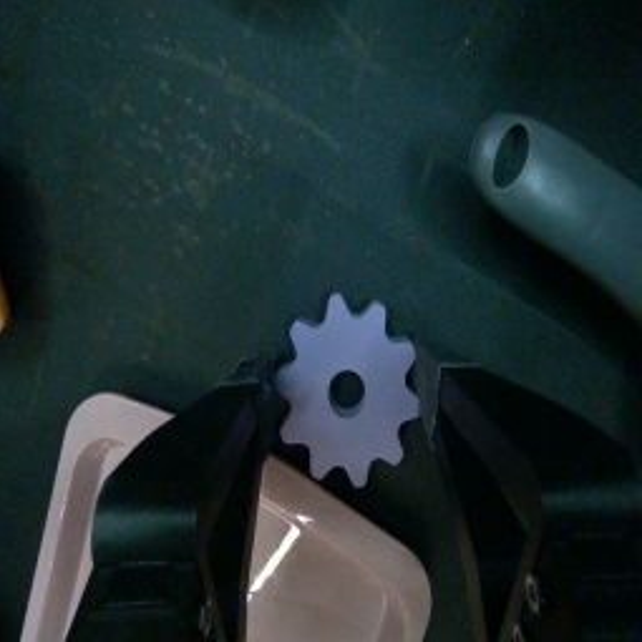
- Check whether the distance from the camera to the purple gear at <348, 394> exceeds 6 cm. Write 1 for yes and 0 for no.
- 1
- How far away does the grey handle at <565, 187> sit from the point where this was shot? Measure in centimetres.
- around 10.2 cm
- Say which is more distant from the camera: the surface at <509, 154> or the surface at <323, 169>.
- the surface at <323, 169>
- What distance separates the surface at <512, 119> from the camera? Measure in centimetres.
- around 10.2 cm
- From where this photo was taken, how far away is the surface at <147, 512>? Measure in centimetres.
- around 7.1 cm
